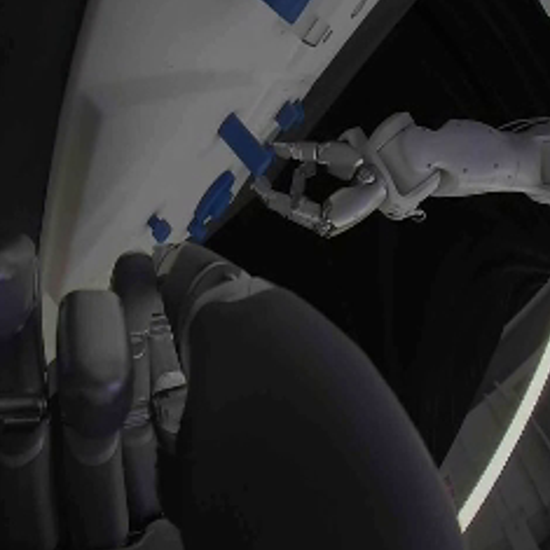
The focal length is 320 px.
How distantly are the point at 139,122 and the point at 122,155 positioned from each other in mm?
13

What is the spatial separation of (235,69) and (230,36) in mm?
31

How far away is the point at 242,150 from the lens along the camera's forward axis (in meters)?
0.20

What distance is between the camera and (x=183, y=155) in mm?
180

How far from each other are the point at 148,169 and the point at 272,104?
0.18m

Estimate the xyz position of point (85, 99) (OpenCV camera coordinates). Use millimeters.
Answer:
(-62, -50, 90)

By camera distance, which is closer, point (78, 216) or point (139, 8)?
point (139, 8)

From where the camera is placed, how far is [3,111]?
68 millimetres

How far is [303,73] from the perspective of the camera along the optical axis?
1.027 ft

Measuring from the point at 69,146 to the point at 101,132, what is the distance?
0.056 ft

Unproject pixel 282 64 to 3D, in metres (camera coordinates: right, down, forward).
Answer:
(0.009, -0.138, 0.242)

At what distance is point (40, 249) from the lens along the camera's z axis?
12.6 cm

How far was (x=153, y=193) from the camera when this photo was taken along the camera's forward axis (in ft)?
0.57

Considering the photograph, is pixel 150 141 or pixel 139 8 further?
pixel 150 141

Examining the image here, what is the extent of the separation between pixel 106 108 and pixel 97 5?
28 millimetres

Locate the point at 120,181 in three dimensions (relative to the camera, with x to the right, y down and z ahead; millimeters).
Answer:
(-68, -35, 129)

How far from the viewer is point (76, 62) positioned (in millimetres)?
81

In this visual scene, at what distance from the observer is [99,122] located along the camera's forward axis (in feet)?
0.30

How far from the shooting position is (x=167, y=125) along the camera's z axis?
136mm

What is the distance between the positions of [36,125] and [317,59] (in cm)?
29.6
